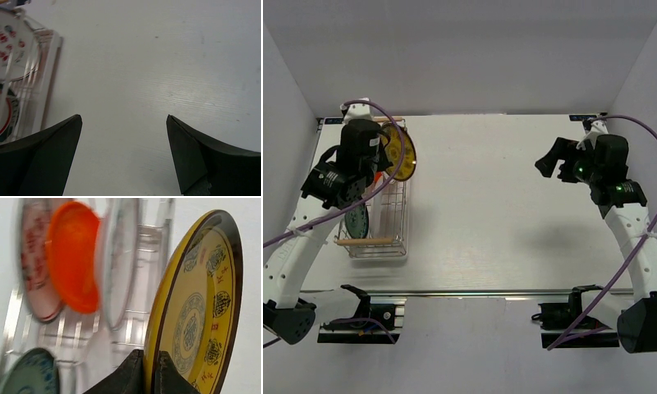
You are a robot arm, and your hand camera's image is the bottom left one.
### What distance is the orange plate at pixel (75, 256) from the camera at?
around 0.389 metres

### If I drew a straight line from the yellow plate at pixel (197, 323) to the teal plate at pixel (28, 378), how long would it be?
around 0.252 metres

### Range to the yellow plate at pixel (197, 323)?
around 0.205 metres

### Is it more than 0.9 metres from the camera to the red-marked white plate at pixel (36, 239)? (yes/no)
no

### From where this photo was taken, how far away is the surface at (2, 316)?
around 0.473 metres

